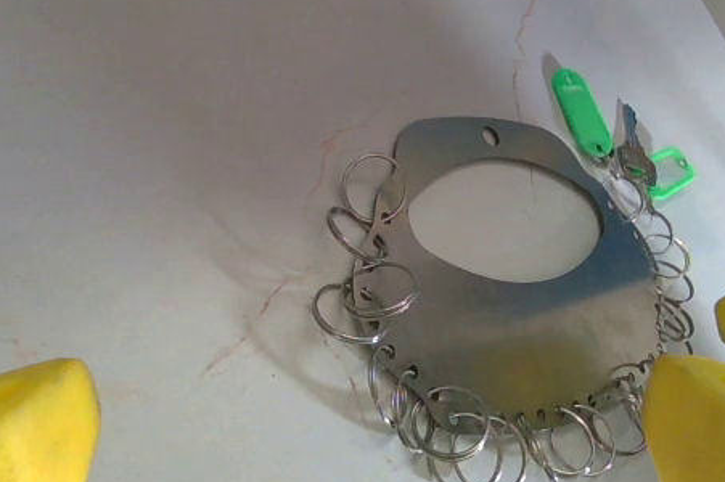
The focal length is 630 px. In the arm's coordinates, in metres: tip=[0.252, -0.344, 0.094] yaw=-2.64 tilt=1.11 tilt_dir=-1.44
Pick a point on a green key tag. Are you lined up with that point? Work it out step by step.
Green key tag: pixel (585, 119)
Where the gripper would land if it went straight down: (176, 442)
Offset right in the image ≈ 0.177 m
Offset up in the image ≈ 0.153 m
Image right, in the arm's axes = (cos(yaw), sin(yaw)) = (cos(-2.64), sin(-2.64)) = (-0.877, -0.481)
Image up, in the arm's axes = (-sin(yaw), cos(yaw)) = (0.481, -0.877)
Move = offset right × image right + offset up × image up = 0.177 × (-0.877, -0.481) + 0.153 × (0.481, -0.877) = (-0.082, -0.219) m
Target = tip + move = (0.252, -0.344) + (-0.082, -0.219) = (0.170, -0.563) m
Length of the move = √((-0.082)² + (-0.219)²) = 0.234 m
Lined up (within 0.02 m)? 0.234 ≥ 0.02, so no
